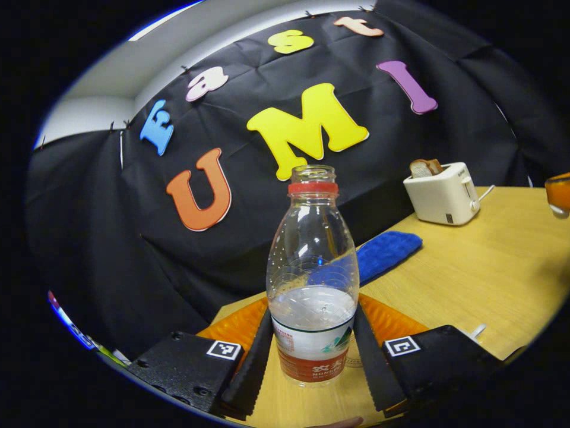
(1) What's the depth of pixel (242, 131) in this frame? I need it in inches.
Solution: 23.2in
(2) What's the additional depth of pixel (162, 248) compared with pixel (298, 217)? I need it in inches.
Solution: 21.3in
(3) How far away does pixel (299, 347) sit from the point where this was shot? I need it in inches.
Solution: 3.5in
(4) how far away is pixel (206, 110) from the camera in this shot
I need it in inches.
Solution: 24.5in
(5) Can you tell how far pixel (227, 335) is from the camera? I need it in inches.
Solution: 3.3in
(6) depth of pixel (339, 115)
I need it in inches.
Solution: 20.2in
